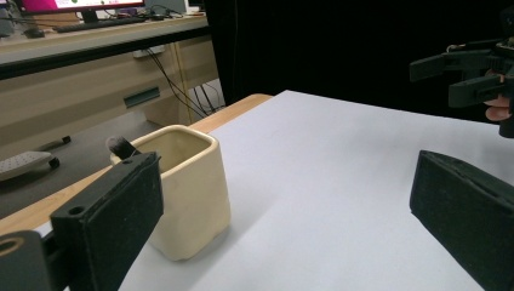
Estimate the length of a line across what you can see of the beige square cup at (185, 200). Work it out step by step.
True span ~ 13.4 cm
Edges: (172, 125), (195, 254)
Span in the image = sqrt((195 - 172)**2 + (254 - 125)**2) = 131 px
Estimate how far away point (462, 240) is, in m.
0.072
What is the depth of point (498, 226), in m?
0.061
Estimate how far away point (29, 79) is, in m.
1.077
